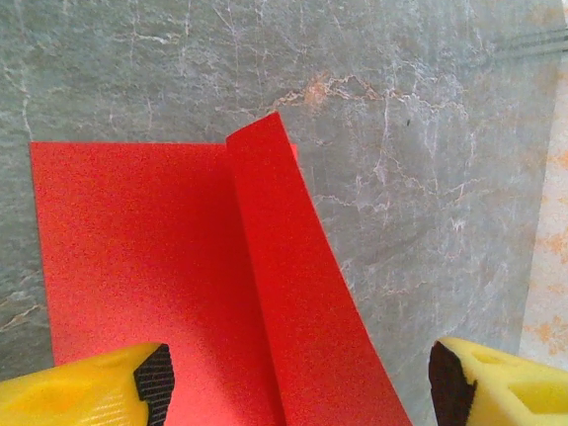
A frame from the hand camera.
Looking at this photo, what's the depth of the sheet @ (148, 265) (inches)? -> approximately 4.5 inches
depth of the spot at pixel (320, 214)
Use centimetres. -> approximately 17.4 centimetres
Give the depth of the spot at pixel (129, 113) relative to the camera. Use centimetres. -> approximately 10.7 centimetres
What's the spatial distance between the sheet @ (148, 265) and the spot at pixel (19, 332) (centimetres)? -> approximately 3.4 centimetres
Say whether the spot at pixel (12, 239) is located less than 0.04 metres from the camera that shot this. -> nope
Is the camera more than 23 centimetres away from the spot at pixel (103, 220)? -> nope
